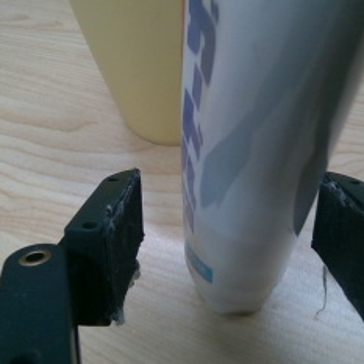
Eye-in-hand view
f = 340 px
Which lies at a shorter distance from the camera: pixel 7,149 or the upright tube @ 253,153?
The upright tube @ 253,153 is nearer.

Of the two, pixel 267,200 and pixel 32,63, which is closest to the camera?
Pixel 267,200 is nearer.

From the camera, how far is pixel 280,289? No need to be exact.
Roughly 15 centimetres from the viewpoint.

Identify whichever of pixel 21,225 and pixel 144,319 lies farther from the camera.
Pixel 21,225 is more distant.

